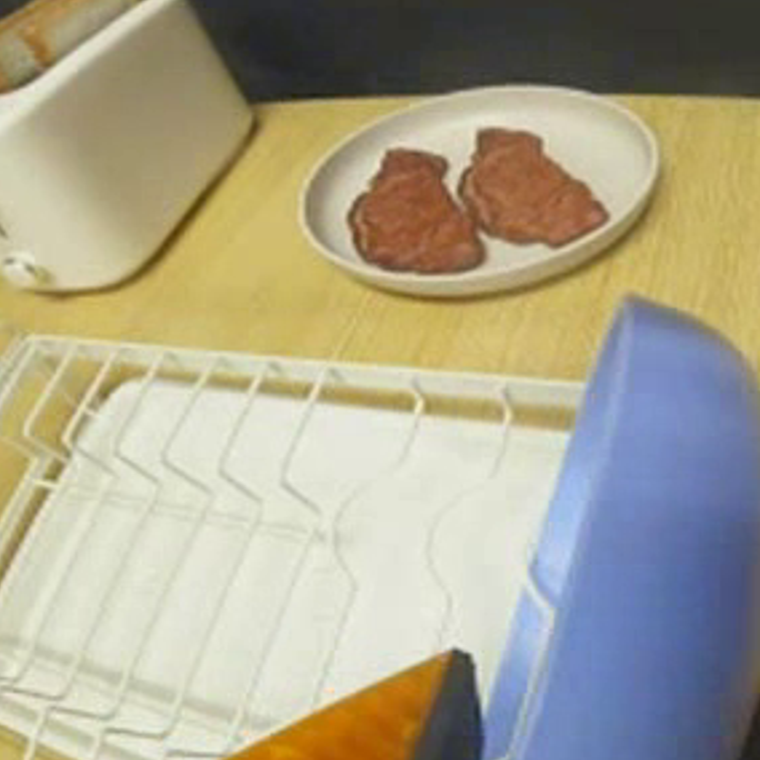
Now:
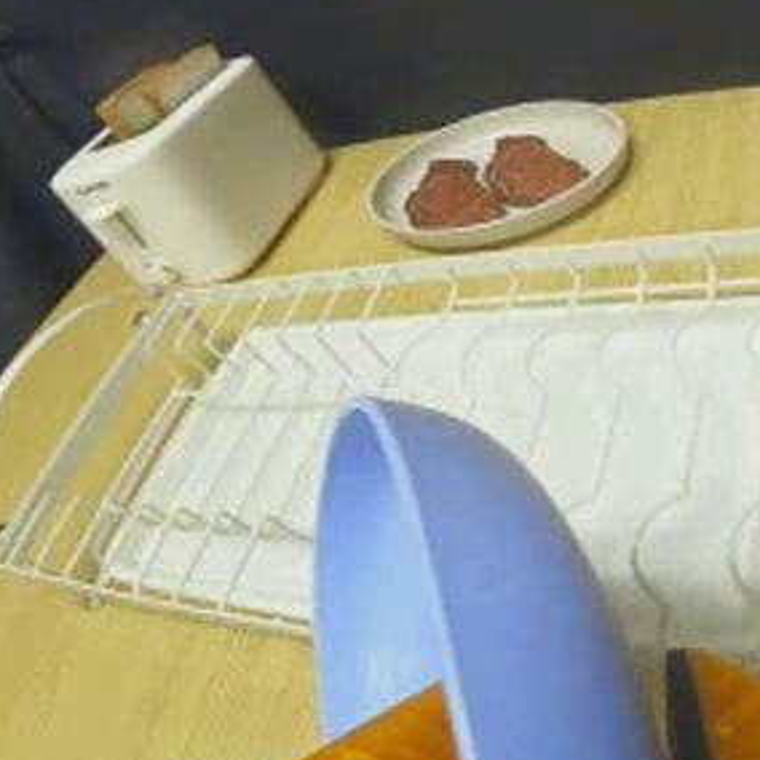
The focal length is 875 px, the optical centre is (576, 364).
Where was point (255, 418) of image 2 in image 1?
[147, 521]
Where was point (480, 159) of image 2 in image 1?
[454, 157]
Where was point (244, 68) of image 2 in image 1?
[165, 1]
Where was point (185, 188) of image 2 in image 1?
[62, 166]
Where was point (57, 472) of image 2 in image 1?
out of view
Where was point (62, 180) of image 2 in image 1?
out of view
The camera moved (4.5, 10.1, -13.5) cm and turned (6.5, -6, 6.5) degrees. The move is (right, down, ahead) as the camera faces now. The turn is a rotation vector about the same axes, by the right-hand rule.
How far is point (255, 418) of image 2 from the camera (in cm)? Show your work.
Same point in image 1: (147, 521)
Lens distortion: too large to triangulate
Depth by eye ≈ 49.8 cm
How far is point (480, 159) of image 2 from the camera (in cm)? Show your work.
Same point in image 1: (454, 157)
Lens distortion: too large to triangulate
Depth by eye ≈ 62.5 cm
